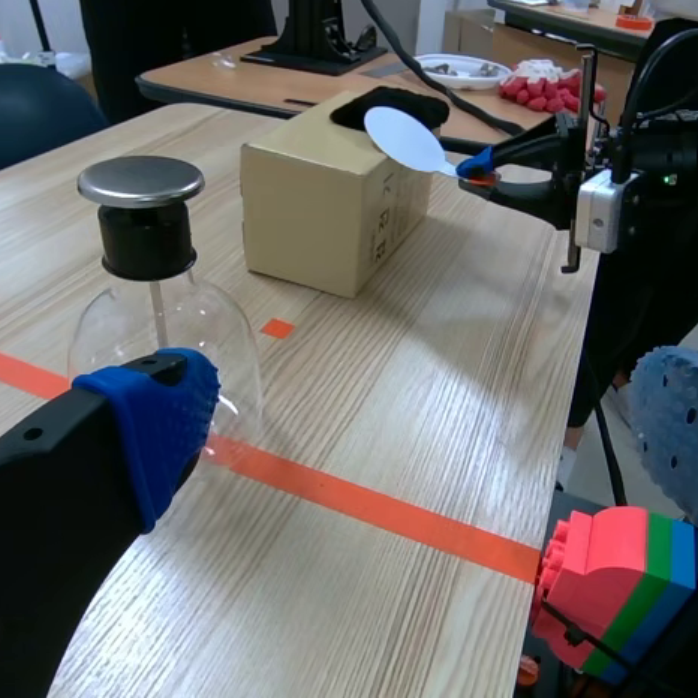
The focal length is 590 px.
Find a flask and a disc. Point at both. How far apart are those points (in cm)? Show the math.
Flask: at (165, 331), depth ≈ 26.5 cm
Disc: at (406, 138), depth ≈ 44.0 cm
Offset in the image plane ≈ 19.1 cm
Depth offset = 44.0 - 26.5 = 17.5 cm
Distance = √(offset in the image plane² + depth offset²) = √(19.1² + 17.5²) = 25.9 cm
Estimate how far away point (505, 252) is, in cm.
53.6
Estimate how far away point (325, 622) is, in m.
0.26
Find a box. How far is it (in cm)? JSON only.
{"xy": [330, 196], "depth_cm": 41.3}
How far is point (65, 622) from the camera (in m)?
0.08
